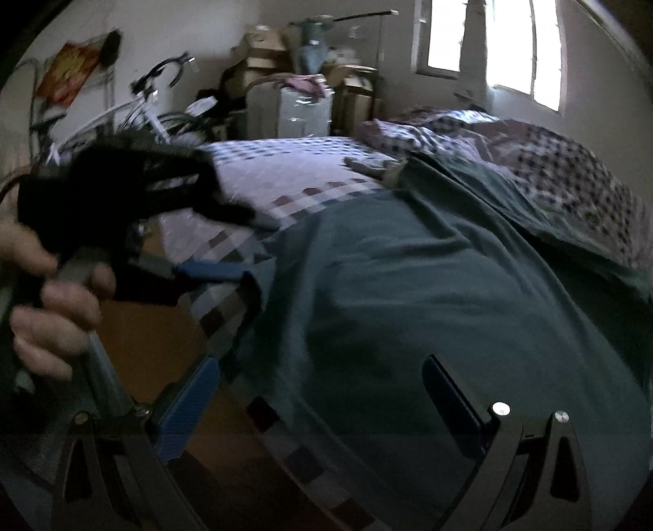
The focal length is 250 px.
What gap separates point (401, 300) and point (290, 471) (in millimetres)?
152

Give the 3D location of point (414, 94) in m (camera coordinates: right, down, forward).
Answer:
(0.579, -1.182, 1.167)

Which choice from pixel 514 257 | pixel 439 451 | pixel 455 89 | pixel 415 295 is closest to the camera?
pixel 439 451

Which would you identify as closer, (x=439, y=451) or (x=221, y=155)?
(x=439, y=451)

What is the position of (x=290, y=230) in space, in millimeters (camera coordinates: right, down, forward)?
(-33, -56, 258)

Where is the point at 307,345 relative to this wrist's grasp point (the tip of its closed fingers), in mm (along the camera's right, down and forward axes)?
(-12, 8, 48)

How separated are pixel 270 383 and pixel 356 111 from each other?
157.3cm

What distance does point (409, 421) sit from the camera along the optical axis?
12.9cm

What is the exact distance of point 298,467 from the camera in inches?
5.35

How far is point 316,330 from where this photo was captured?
0.182 metres

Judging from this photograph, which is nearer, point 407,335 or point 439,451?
point 439,451

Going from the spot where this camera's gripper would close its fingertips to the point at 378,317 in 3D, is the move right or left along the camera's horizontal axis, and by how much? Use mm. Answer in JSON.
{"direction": "right", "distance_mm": 40}

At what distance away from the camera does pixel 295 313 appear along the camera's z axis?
189 millimetres

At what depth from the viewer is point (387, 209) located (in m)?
0.297

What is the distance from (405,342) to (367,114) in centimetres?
159.4

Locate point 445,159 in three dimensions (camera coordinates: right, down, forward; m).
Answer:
(0.210, -0.212, 0.353)

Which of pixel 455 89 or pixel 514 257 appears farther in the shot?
pixel 455 89

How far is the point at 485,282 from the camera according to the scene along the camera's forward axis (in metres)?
0.201

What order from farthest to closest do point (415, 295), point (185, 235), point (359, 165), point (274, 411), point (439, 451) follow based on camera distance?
point (359, 165)
point (185, 235)
point (415, 295)
point (274, 411)
point (439, 451)

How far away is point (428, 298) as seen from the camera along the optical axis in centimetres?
18.9

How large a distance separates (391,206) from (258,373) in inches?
9.82

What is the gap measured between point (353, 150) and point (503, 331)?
772 millimetres

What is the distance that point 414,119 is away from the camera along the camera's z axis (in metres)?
0.948

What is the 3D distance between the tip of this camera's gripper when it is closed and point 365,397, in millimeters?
48

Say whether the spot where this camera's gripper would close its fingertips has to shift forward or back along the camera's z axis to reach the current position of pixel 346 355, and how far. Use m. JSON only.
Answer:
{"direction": "forward", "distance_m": 0.037}

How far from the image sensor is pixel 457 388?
77 millimetres

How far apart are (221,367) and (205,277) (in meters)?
0.076
